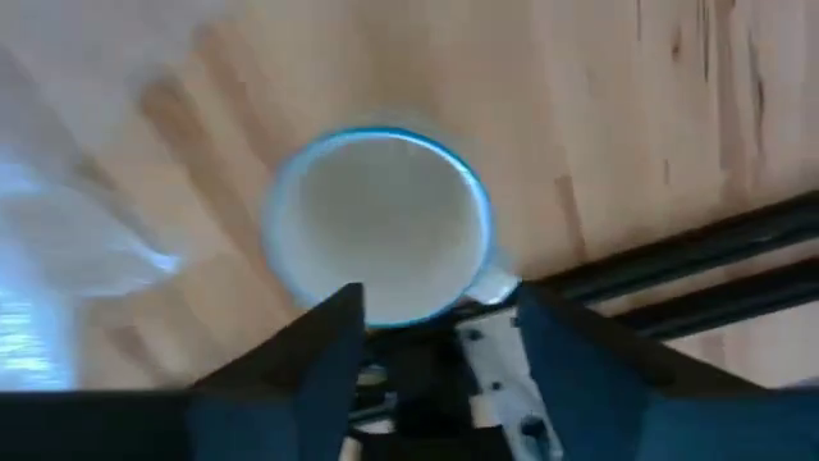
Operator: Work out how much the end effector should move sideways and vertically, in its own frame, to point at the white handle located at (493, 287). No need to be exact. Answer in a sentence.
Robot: Aligning the claw with the white handle located at (493, 287) in gripper coordinates takes 5cm right and 7cm down.
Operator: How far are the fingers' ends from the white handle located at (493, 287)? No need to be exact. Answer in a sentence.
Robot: The white handle located at (493, 287) sits 17cm from the gripper's fingertips.
